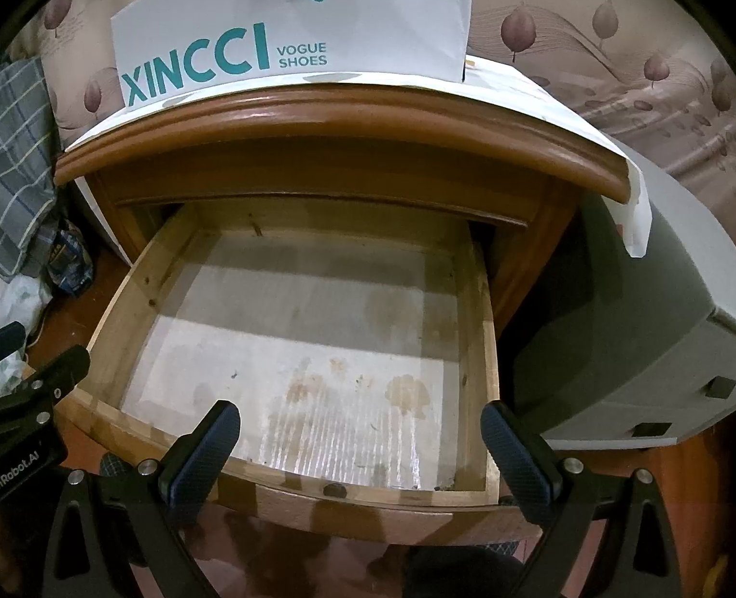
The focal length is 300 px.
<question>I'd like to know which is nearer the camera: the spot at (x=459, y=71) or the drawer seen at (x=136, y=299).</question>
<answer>The spot at (x=459, y=71) is closer.</answer>
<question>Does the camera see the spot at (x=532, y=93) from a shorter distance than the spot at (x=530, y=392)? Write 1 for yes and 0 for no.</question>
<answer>1</answer>
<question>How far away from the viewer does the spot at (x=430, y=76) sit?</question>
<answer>Somewhere near 5.6 inches.</answer>
